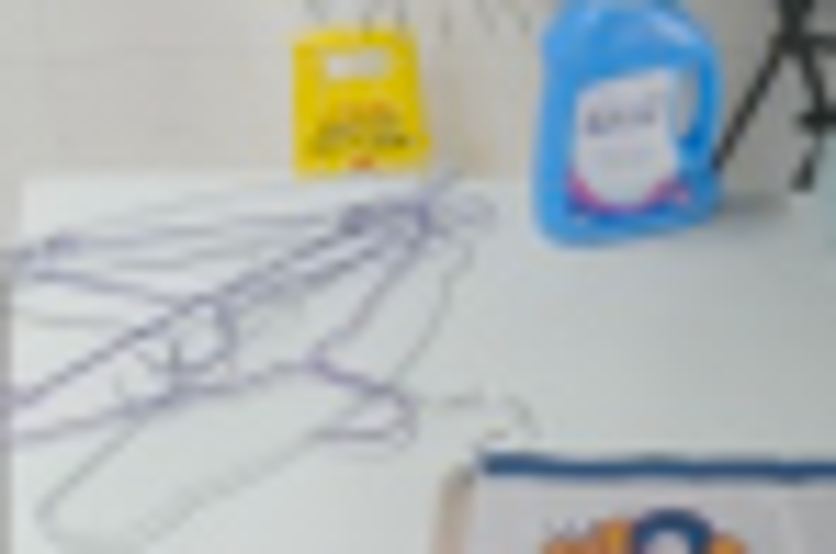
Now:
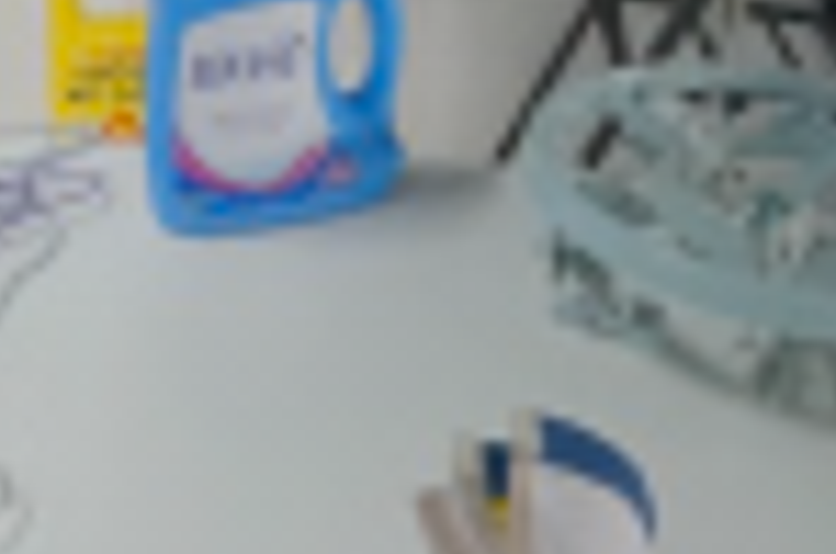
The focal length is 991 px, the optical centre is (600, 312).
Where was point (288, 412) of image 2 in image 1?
[696, 355]
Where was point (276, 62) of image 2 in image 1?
[644, 115]
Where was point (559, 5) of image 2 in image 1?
[753, 52]
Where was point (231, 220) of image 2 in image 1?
[606, 233]
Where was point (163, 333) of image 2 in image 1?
[586, 309]
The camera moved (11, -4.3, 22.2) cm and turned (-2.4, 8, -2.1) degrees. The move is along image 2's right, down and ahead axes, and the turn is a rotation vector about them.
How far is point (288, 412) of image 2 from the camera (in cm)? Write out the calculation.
In image 1: (696, 355)
Lens distortion: too large to triangulate
Estimated depth ≈ 42.1 cm
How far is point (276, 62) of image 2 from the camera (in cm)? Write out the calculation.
In image 1: (644, 115)
Lens distortion: too large to triangulate
Estimated depth ≈ 49.7 cm
